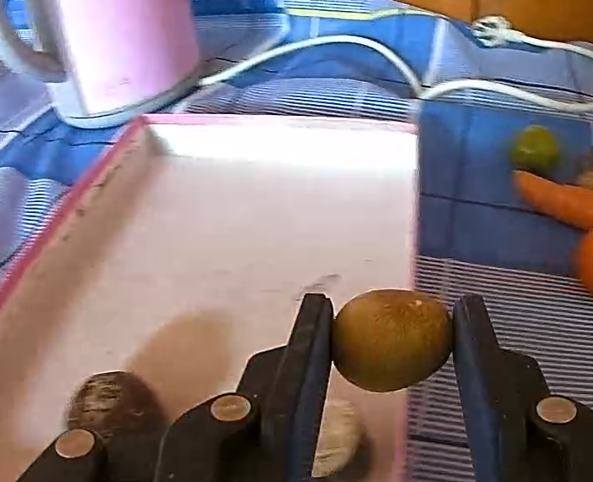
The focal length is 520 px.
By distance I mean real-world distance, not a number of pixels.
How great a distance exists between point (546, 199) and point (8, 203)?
356mm

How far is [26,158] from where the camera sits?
1.255 ft

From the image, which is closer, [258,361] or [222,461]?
[222,461]

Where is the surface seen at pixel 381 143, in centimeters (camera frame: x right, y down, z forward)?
(5.1, -5.9, 30.8)

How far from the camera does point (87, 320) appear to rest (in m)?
0.248

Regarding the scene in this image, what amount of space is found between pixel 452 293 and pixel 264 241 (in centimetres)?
10.2

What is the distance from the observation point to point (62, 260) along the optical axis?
268 mm

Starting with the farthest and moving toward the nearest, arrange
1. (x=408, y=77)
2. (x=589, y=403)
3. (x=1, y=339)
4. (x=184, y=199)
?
(x=408, y=77) > (x=184, y=199) > (x=1, y=339) > (x=589, y=403)

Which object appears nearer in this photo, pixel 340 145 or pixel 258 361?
pixel 258 361

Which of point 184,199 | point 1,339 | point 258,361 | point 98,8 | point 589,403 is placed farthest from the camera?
point 98,8

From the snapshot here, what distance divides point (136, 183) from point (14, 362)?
146mm

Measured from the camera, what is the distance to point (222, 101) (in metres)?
0.389

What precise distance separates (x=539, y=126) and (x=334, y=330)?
28.5cm

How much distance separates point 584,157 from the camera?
27.9 cm

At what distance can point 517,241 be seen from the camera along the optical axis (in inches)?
10.54

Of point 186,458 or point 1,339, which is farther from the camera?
point 1,339

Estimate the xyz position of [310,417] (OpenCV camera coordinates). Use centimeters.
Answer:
(0.2, 3.2, 9.2)

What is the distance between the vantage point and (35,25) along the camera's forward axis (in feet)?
1.118

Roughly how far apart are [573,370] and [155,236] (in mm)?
227

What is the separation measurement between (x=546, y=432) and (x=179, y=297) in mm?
206

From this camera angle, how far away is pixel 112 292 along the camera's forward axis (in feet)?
0.857

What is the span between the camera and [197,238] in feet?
0.941

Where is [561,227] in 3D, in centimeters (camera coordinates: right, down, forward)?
(15.1, -0.5, 27.2)
